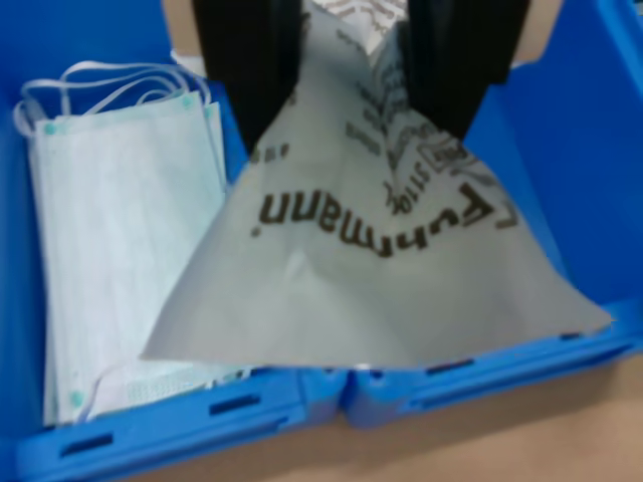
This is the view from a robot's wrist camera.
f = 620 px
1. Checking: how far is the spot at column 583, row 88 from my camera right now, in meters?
Approximately 0.296 meters.
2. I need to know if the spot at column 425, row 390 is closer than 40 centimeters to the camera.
Yes.
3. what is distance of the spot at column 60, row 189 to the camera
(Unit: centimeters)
Looks like 34.5 centimeters.
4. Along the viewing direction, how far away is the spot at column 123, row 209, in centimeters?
34.1 centimeters or so.
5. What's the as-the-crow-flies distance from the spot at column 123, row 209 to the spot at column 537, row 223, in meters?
0.232 meters or so.
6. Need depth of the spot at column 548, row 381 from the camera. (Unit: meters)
Depth: 0.318 meters.
